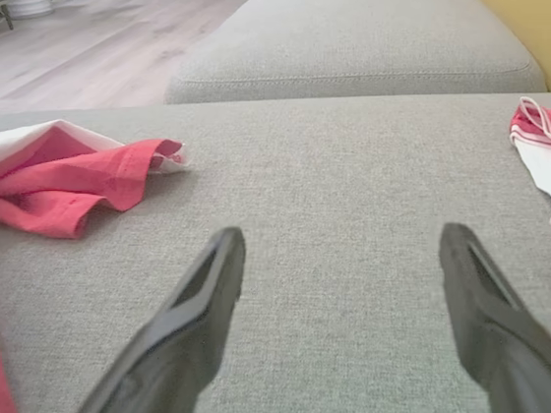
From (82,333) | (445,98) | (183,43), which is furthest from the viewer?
(183,43)

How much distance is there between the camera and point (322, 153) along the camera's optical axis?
344 millimetres

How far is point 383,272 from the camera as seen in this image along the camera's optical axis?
0.24 metres

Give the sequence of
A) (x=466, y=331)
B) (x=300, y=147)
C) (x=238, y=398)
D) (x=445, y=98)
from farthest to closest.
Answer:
(x=445, y=98) > (x=300, y=147) > (x=238, y=398) > (x=466, y=331)

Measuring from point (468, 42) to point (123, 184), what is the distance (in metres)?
0.57

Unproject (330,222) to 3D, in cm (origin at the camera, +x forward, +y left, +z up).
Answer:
(27.5, -3.1, -0.9)

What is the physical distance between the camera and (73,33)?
2.76 meters

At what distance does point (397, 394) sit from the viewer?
0.614 ft

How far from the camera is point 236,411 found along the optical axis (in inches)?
7.61

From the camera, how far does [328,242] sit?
0.856 feet

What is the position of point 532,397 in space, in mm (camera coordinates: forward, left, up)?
(65, -37, -27)

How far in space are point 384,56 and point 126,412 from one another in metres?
0.67

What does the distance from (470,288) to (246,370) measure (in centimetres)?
14.3

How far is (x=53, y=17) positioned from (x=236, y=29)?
2.98m

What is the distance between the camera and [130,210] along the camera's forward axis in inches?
12.19

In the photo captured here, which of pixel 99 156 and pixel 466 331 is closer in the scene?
pixel 466 331

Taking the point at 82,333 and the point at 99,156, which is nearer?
the point at 82,333

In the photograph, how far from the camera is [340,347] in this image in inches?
8.16

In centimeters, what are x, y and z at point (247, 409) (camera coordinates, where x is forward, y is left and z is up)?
(19.3, 1.1, -8.0)

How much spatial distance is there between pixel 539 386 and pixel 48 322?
0.23 metres

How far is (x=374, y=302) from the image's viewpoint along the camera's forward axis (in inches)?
8.79

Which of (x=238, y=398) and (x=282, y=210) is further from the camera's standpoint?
(x=282, y=210)

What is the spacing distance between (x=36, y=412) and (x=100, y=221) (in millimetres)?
123
